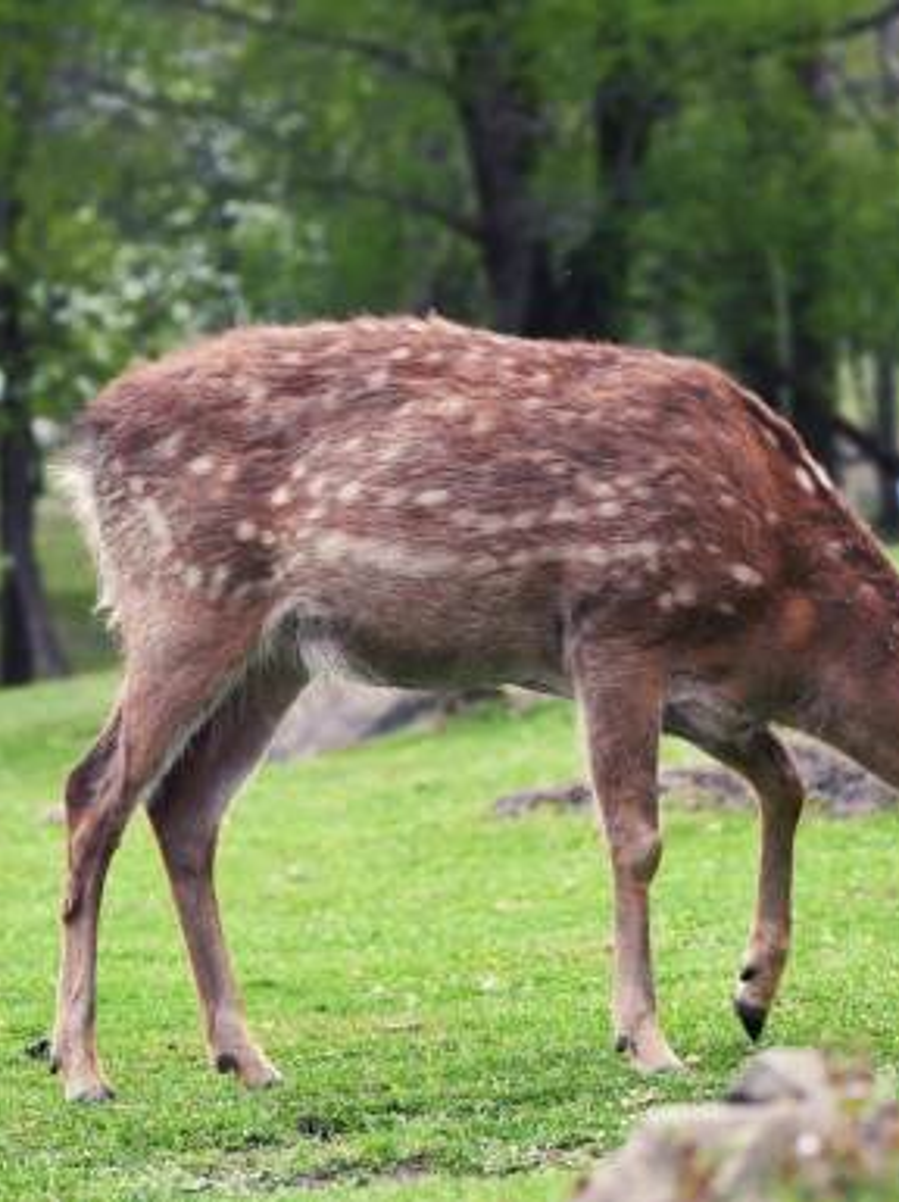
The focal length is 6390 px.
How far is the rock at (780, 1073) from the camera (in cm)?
1318.7
